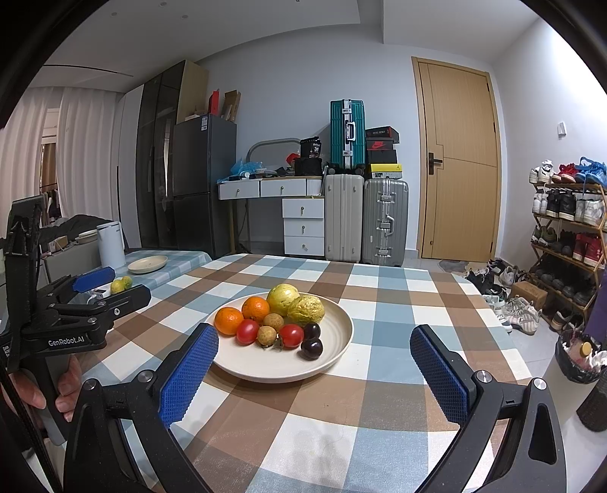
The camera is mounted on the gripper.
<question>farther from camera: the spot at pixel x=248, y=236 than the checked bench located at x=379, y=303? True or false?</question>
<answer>True.</answer>
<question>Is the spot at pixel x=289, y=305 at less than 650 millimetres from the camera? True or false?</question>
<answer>True.</answer>
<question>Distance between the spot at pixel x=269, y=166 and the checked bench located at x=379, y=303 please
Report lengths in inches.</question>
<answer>~93.4 inches.</answer>
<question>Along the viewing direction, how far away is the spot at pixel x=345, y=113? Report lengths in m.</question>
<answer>~1.646 metres.</answer>
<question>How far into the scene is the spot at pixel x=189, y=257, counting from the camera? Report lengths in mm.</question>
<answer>~1036 millimetres.</answer>
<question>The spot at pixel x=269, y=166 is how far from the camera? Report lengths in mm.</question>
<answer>~2397 millimetres.</answer>
